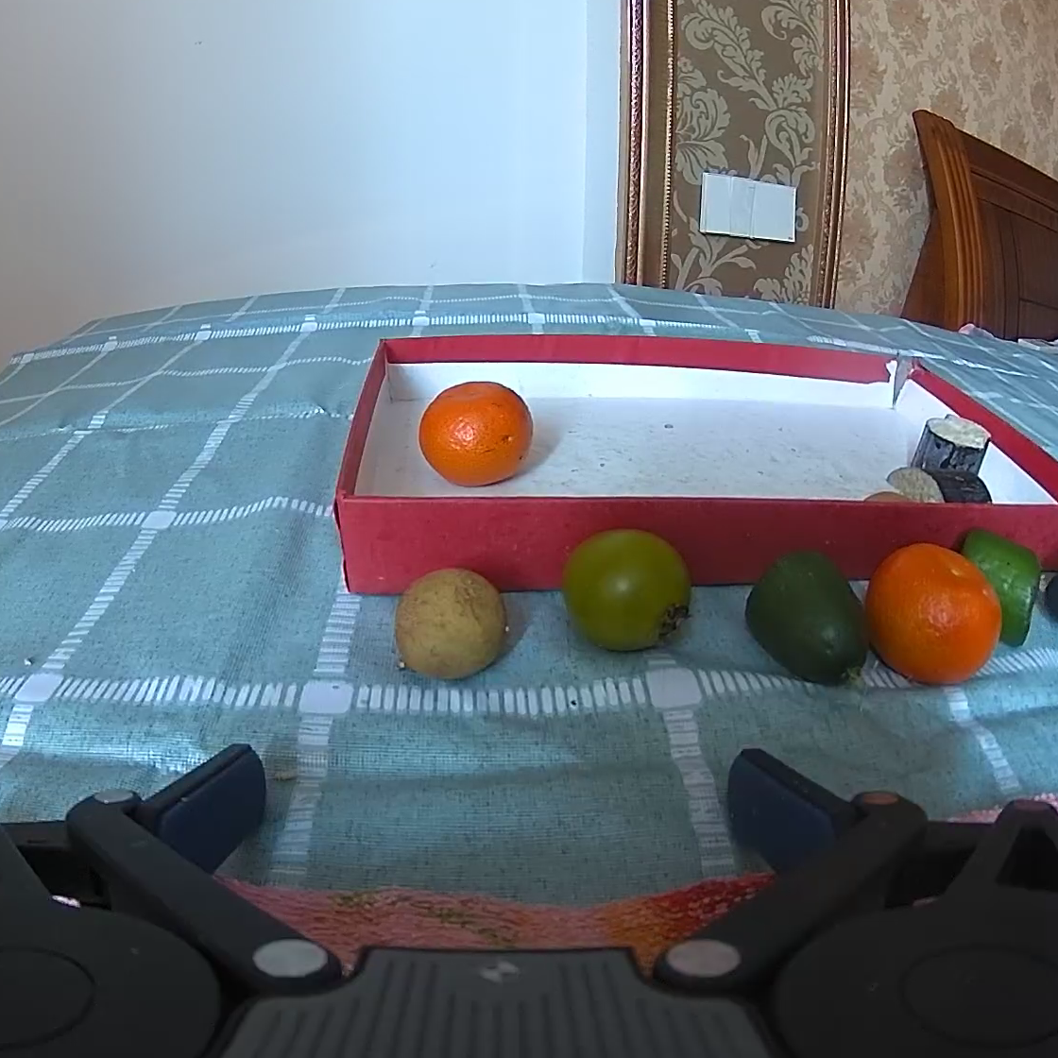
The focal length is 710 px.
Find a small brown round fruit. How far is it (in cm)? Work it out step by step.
Location: (451, 616)
Endpoints: (394, 624), (505, 624)
Size in the image = 505 - 394 = 111 px
Actual size ≈ 2.8 cm
Distance = focal length · actual size / size in the image = 710 · 2.8 / 111 = 17.9 cm
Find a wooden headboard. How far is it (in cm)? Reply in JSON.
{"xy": [1017, 258], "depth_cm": 98.9}
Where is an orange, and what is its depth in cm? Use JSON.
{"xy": [933, 612], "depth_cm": 16.8}
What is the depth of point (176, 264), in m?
0.76
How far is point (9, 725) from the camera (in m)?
0.16
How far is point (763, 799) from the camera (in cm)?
11.8
